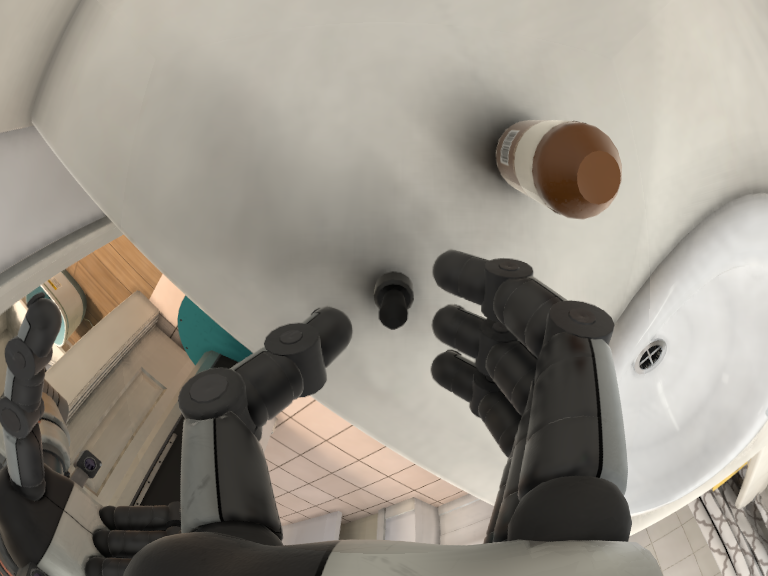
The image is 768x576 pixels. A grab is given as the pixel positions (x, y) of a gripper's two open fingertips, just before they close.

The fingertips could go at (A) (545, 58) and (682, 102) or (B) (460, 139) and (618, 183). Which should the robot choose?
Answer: B

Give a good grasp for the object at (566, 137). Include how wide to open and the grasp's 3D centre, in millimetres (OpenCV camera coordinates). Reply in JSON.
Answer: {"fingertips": [[519, 255], [573, 67]], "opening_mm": 76, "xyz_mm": [60, -46, 107]}

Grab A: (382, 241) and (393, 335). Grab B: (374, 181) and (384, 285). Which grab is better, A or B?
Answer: A

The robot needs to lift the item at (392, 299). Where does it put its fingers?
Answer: [[387, 242], [400, 333]]

